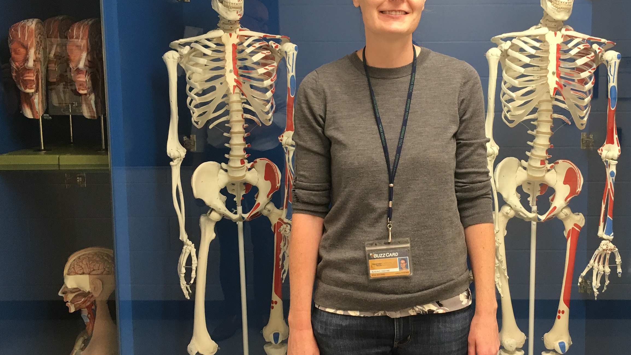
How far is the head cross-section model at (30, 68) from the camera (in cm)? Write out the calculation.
Edges: (28, 18), (28, 117)
Actual size ≈ 34.7 cm
Apparent size = 117 − 18 = 99 px
Focal length ≈ 640 px
Depth = focal length × actual size ÷ apparent size = 640 × 34.7 ÷ 99 = 224.3 cm
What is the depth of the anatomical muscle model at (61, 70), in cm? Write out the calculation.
Edges: (58, 15), (64, 115)
Actual size ≈ 35.1 cm
Apparent size = √((64 − 58)² + (115 − 15)²) = 100 px
Depth = focal length × actual size ÷ apparent size = 640 × 35.1 ÷ 100 = 224.6 cm
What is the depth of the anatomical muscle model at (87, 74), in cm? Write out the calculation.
Edges: (83, 19), (88, 118)
Actual size ≈ 34.2 cm
Apparent size = √((88 − 83)² + (118 − 19)²) = 99 px
Depth = focal length × actual size ÷ apparent size = 640 × 34.2 ÷ 99 = 221.1 cm
